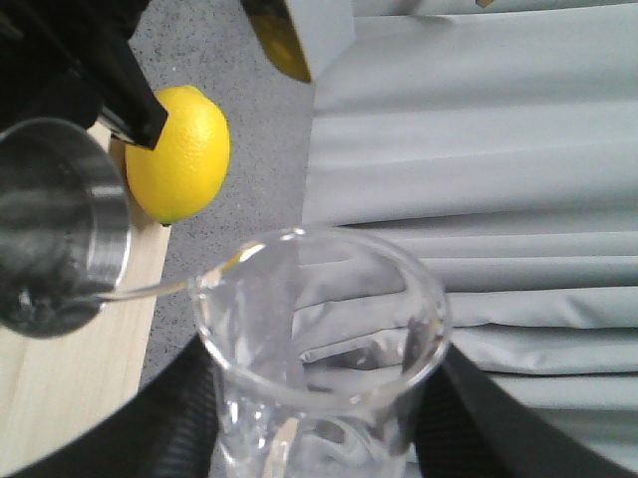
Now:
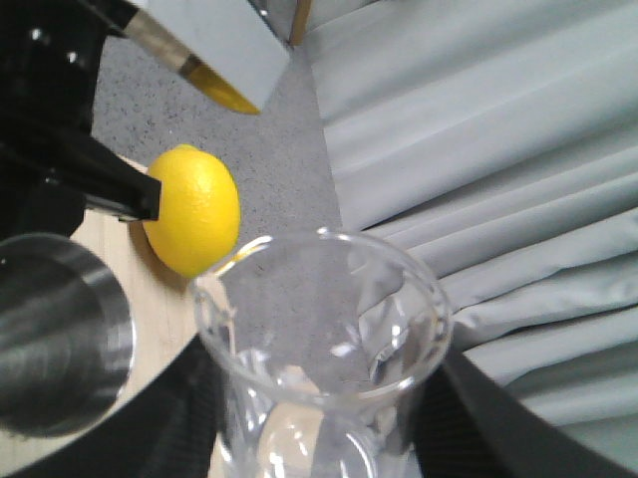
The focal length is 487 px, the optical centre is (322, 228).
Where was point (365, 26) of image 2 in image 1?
[384, 36]
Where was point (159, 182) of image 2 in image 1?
[166, 113]
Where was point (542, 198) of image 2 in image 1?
[494, 253]
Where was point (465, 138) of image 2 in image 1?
[442, 175]
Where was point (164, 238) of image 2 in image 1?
[144, 171]
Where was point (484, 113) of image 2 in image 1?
[468, 157]
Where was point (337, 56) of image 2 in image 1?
[348, 54]
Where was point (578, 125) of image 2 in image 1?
[545, 198]
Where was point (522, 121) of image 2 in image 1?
[499, 177]
